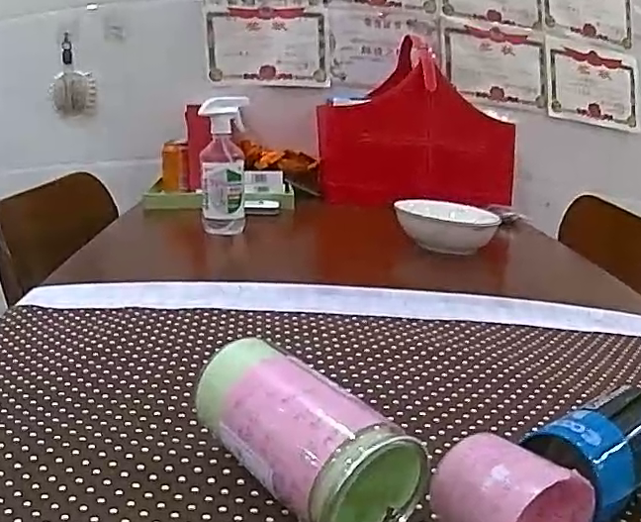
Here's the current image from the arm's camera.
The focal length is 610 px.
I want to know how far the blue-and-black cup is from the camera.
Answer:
Approximately 29.4 centimeters
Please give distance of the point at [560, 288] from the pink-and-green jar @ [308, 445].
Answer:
Approximately 62.9 centimeters
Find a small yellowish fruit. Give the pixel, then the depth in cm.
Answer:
I can't tell, because I don't see any small yellowish fruit.
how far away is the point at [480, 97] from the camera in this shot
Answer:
Approximately 144.0 centimeters
